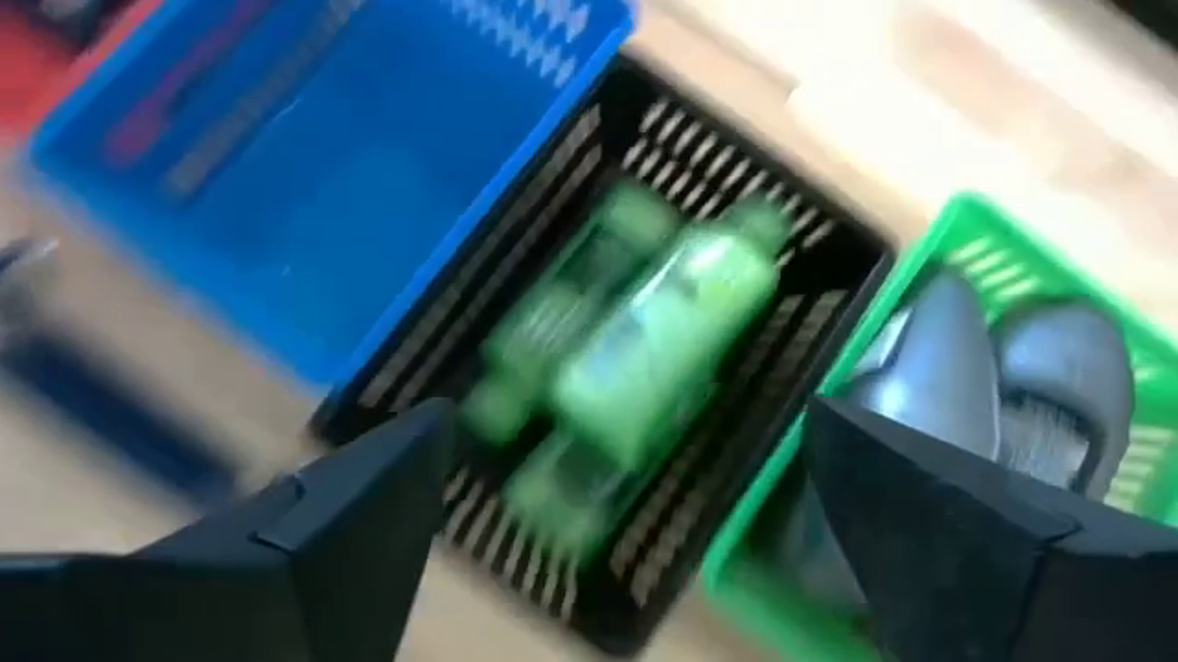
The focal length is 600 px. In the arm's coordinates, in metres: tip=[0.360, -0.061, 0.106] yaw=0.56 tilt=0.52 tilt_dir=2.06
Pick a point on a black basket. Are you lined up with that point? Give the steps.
Black basket: pixel (608, 423)
Where the gripper would land: (611, 431)
Offset right in the image ≈ -0.001 m
Offset up in the image ≈ 0.002 m
Image right, in the arm's axes = (cos(yaw), sin(yaw)) = (cos(0.56), sin(0.56)) = (0.847, 0.531)
Image up, in the arm's axes = (-sin(yaw), cos(yaw)) = (-0.531, 0.847)
Move = offset right × image right + offset up × image up = -0.001 × (0.847, 0.531) + 0.002 × (-0.531, 0.847) = (-0.002, 0.001) m
Target = tip + move = (0.360, -0.061) + (-0.002, 0.001) = (0.358, -0.060) m
Length of the move = √((-0.002)² + 0.001²) = 0.002 m
Lined up (within 0.02 m)? 0.002 < 0.02, so yes
